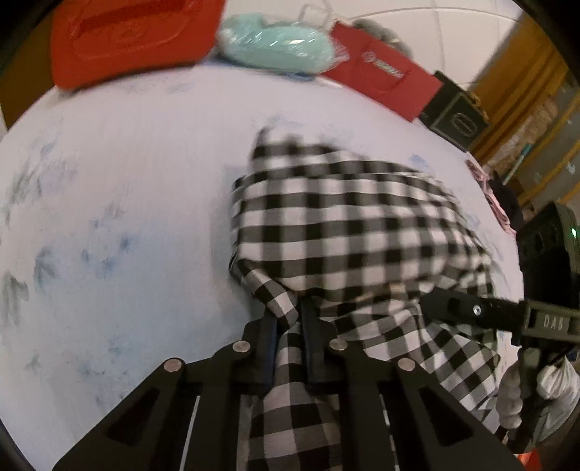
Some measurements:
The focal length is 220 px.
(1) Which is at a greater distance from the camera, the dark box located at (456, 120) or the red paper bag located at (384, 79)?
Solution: The dark box is farther.
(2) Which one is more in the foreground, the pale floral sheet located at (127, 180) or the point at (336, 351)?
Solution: The point at (336, 351), it seems.
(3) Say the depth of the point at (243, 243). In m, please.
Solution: It's 0.129 m away.
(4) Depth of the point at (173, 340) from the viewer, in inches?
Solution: Roughly 4.8 in from the viewpoint.
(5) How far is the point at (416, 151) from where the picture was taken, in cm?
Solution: Approximately 38.4 cm.
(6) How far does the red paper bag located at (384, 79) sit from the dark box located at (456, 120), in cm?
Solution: About 32.3 cm.
